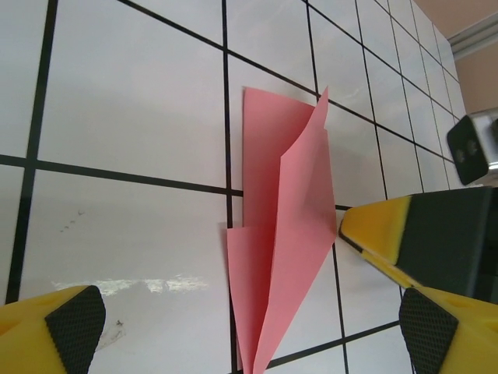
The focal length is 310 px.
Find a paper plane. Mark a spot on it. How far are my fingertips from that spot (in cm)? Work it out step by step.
Where the fingertips would meet: pixel (252, 301), depth ≈ 9.4 cm
Paper plane: pixel (280, 257), depth ≈ 20.1 cm
Ahead = object depth - fingertip depth = 20.1 - 9.4 = 10.7 cm
Right of the fingertips ≈ 2.0 cm
Down from the fingertips ≈ 1.1 cm
Distance = √(ahead² + right² + down²) = √(10.7² + 2.0² + 1.1²) = 10.9 cm
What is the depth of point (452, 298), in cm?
8.1
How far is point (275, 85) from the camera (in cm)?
23.7
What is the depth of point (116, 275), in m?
0.14
